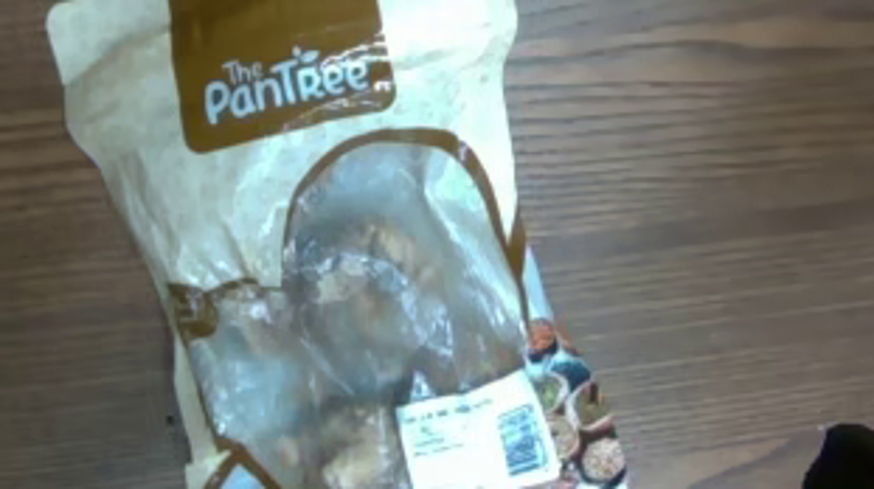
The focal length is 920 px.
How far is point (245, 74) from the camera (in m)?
0.29
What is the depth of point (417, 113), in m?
0.30
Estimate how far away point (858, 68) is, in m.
0.35
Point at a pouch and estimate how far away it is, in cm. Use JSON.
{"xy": [347, 276], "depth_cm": 30.1}
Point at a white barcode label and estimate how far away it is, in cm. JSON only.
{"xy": [481, 448], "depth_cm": 30.2}
